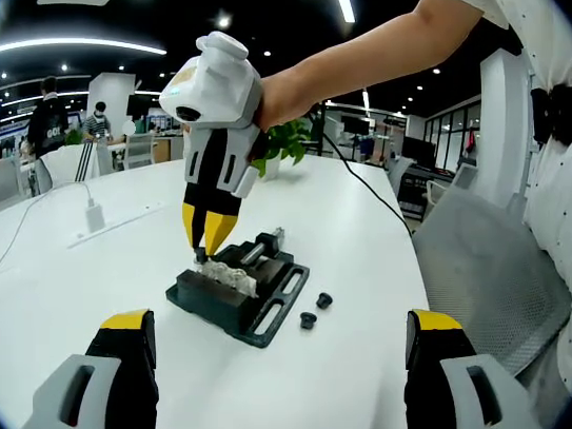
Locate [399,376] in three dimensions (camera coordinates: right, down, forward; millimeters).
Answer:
(115, 159, 156)

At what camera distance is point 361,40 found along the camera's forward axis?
0.584 ft

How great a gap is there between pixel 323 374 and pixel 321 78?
0.286 metres

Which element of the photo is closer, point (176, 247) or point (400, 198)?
point (176, 247)

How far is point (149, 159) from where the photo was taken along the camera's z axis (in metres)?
2.732

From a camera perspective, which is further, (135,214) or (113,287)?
(135,214)

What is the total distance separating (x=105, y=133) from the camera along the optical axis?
9.637 feet

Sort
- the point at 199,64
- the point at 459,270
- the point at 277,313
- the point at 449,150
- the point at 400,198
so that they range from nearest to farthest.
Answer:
the point at 199,64, the point at 277,313, the point at 459,270, the point at 400,198, the point at 449,150

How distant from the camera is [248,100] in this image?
0.559ft

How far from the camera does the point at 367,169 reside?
4.852 feet

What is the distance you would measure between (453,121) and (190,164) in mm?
6465

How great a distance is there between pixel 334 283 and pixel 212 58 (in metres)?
0.303

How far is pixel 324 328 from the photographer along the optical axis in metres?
0.223

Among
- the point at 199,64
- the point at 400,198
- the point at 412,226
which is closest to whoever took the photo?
the point at 199,64

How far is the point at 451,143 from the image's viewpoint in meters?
4.266

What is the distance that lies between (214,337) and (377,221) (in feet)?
1.649

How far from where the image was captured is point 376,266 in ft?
1.161

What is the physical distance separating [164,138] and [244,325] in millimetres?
4952

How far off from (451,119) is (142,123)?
7055 millimetres

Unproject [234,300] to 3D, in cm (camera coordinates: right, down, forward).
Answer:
(-4.7, 8.0, 19.1)

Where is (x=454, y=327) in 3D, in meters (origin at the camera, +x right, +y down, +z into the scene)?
(0.082, 0.053, 0.074)

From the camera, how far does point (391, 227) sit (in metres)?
0.535
